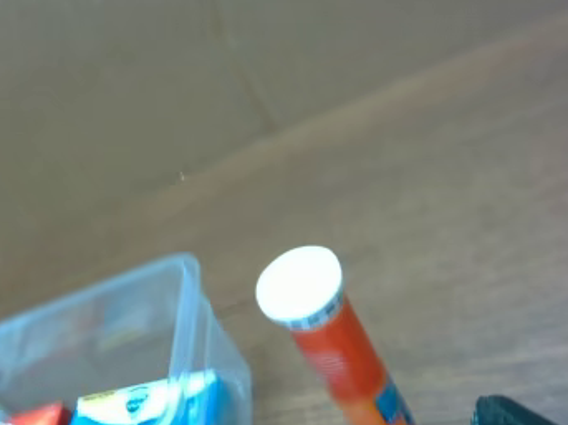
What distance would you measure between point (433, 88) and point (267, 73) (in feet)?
0.567

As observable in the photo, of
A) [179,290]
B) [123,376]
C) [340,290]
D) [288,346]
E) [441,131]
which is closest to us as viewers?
[340,290]

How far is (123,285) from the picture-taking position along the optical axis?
33.5 centimetres

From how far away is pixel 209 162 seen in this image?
639 mm

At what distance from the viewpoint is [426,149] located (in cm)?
47.7

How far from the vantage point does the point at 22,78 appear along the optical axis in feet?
1.935

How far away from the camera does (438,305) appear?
348 mm

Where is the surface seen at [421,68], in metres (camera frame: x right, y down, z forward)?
(0.141, -0.150, 0.593)

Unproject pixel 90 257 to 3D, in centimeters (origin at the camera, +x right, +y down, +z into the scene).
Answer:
(-22.1, 5.1, 58.9)

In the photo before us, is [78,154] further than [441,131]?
Yes

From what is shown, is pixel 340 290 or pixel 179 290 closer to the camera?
pixel 340 290

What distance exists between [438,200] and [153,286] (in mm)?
222

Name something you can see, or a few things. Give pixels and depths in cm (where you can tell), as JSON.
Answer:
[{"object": "orange tube", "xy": [351, 367], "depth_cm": 21.7}, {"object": "container", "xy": [179, 313]}]

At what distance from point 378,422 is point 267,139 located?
420mm

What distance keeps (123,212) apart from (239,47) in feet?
0.779

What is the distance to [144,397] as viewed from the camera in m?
0.339

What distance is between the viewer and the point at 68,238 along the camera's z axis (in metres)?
0.647

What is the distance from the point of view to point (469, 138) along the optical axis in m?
0.463
